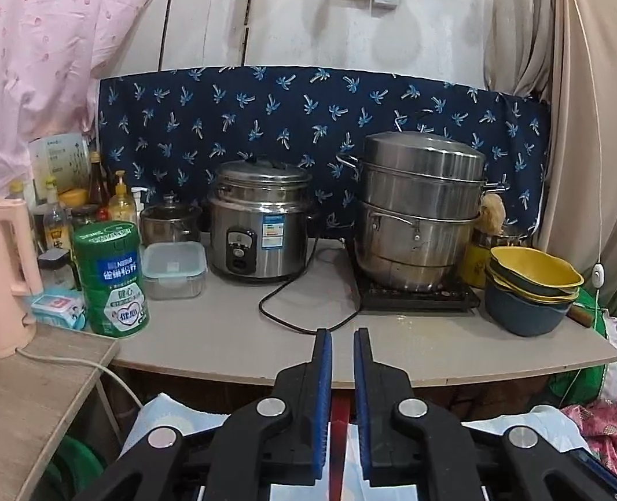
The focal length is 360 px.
Operator: distance the spot at pixel (507, 131) and the spot at pixel (601, 379)
(in mm)
Robot: 776 millimeters.
Operator: Looking at this photo, what's the depth of the spot at pixel (378, 316)? (in mm)
Robot: 731 millimeters.
Operator: What's the distance to the spot at pixel (564, 224) from the camera position? (in mm)
Robot: 907 millimeters.
Operator: How far away from the viewer does the spot at pixel (242, 285) sit? (in mm)
Robot: 814 millimeters.
Operator: Estimate how far from the lens the spot at pixel (473, 143) is. (in mm)
Robot: 975 millimeters.
